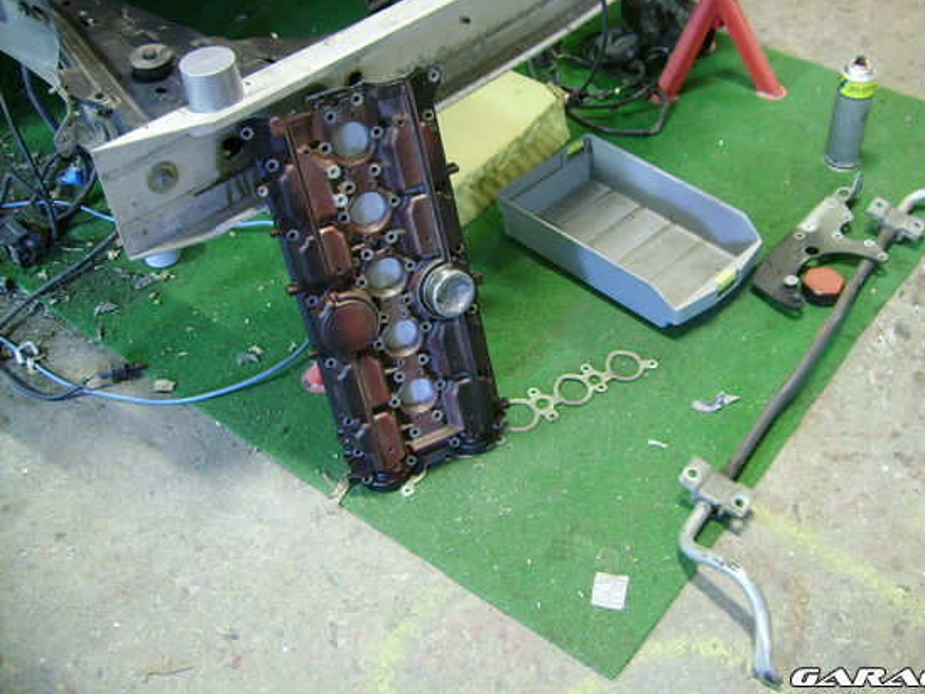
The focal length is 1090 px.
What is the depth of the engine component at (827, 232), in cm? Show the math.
Edge pixels: (860, 173), (758, 292)
Physical size ≈ 26.2 cm
Apparent size = √((860 - 758)² + (292 - 173)²) = 157 px
Depth = focal length × physical size / apparent size = 1090 × 26.2 / 157 = 181.9 cm
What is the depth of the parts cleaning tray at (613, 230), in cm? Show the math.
Edge pixels: (527, 173), (736, 289)
Physical size ≈ 40.1 cm
Apparent size = √((736 - 527)² + (289 - 173)²) = 239 px
Depth = focal length × physical size / apparent size = 1090 × 40.1 / 239 = 182.9 cm
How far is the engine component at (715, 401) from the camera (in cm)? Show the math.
Edge pixels: (694, 410), (738, 395)
Physical size ≈ 6.8 cm
Apparent size = √((738 - 694)² + (410 - 395)²) = 46 px
Depth = focal length × physical size / apparent size = 1090 × 6.8 / 46 = 161.1 cm
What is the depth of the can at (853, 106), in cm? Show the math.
Edge pixels: (863, 55), (838, 170)
Physical size ≈ 21.3 cm
Apparent size = √((863 - 838)² + (170 - 55)²) = 118 px
Depth = focal length × physical size / apparent size = 1090 × 21.3 / 118 = 196.8 cm
